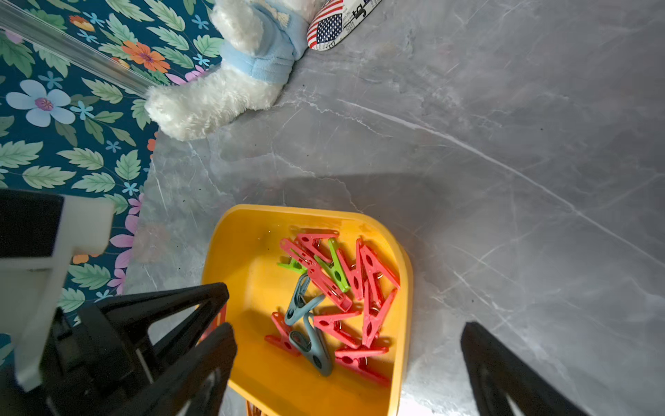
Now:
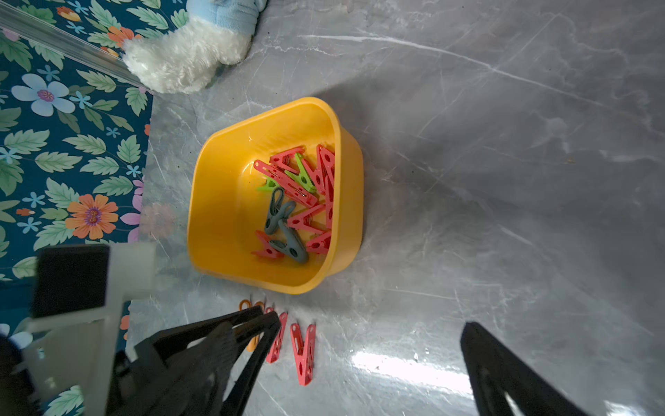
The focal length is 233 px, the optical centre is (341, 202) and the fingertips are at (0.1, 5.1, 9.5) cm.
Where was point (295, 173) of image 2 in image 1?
[327, 264]
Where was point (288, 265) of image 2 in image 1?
[308, 370]
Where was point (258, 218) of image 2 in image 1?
[275, 297]
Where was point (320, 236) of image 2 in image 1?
[355, 352]
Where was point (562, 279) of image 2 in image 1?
out of view
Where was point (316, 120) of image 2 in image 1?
[364, 222]
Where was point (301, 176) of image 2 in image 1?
[335, 270]
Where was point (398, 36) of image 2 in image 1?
[460, 137]
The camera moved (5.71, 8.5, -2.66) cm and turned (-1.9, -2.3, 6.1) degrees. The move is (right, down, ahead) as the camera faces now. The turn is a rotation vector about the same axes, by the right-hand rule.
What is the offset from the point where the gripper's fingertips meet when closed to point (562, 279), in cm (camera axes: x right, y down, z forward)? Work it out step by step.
Match in image 1: out of view, so can't triangulate
Depth ≈ 15.4 cm
Right of the camera ≈ 14.6 cm
Down from the camera ≈ 4.8 cm
Offset = (right, down, depth) − fingertips = (14.6, 4.8, 15.4) − (0.1, 5.1, 9.5) = (14.5, -0.3, 5.9) cm
Is that point where the fingertips would close? no
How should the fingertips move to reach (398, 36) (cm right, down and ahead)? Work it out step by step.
Match in image 1: (460, 137)
Lens distortion: small, but non-square pixels can throw off triangulation
Depth ≈ 24.4 cm
Right of the camera ≈ 5.8 cm
Down from the camera ≈ -16.3 cm
Offset = (right, down, depth) − fingertips = (5.8, -16.3, 24.4) − (0.1, 5.1, 9.5) = (5.7, -21.4, 14.9) cm
Is that point where the fingertips would close? no
